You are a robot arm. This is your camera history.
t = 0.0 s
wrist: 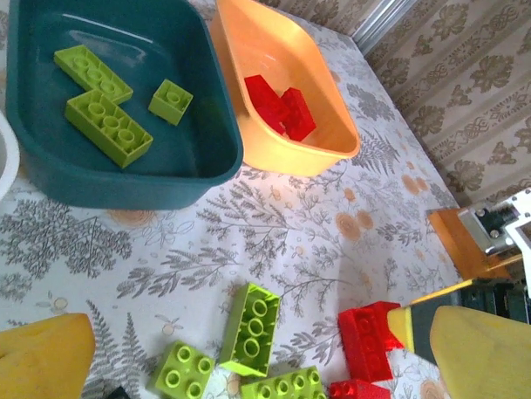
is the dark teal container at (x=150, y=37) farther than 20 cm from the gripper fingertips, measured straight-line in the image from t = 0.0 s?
Yes.
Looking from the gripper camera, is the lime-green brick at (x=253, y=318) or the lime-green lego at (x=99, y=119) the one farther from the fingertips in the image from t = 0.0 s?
The lime-green lego.
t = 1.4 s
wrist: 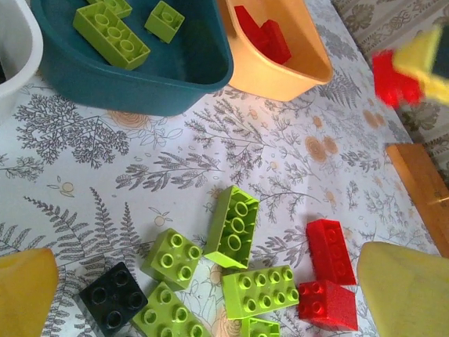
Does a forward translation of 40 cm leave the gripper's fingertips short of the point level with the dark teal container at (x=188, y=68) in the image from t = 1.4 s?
No.
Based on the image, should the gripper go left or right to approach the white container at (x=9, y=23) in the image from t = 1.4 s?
Left.
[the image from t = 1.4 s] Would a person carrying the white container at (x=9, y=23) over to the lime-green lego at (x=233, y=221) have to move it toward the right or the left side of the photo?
Right.
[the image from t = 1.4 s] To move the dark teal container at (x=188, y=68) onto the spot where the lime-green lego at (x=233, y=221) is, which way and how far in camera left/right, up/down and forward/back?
4.2 cm right, 14.7 cm down, 6.2 cm back.
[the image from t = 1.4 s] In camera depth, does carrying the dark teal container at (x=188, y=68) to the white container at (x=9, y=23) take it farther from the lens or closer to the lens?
Closer.
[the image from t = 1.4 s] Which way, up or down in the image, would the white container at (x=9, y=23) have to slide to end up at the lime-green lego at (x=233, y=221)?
Down.
